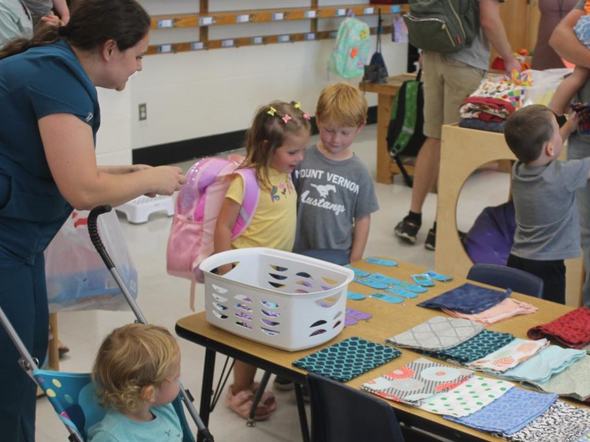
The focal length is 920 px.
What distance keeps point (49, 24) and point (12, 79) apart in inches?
11.3

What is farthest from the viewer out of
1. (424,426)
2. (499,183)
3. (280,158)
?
(499,183)

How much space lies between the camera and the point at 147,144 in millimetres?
6808

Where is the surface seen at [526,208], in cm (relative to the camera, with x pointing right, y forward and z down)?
(84, 331, -4)

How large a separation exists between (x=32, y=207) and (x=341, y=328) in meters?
0.89

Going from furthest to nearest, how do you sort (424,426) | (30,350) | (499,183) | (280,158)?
(499,183), (280,158), (30,350), (424,426)

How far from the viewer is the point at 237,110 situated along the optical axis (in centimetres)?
744

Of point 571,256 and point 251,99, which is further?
point 251,99

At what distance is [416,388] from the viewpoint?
224cm

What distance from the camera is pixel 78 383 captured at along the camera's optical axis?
7.40ft

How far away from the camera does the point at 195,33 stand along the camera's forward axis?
6.91 meters

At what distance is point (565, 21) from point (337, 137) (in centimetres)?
132

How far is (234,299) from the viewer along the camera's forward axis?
2527 mm

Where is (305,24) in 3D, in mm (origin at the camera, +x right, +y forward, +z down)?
(86, 7798, -1673)

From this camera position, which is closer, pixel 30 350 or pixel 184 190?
pixel 30 350

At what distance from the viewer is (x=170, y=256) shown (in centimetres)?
329

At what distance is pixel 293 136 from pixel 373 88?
364 centimetres

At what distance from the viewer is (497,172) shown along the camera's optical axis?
7125mm

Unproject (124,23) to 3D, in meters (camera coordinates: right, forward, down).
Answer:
(-0.41, 2.23, -0.48)

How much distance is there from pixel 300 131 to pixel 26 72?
113 cm

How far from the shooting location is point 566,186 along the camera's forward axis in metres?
3.23

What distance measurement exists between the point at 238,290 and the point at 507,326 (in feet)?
2.56

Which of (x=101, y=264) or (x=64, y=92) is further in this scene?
(x=101, y=264)
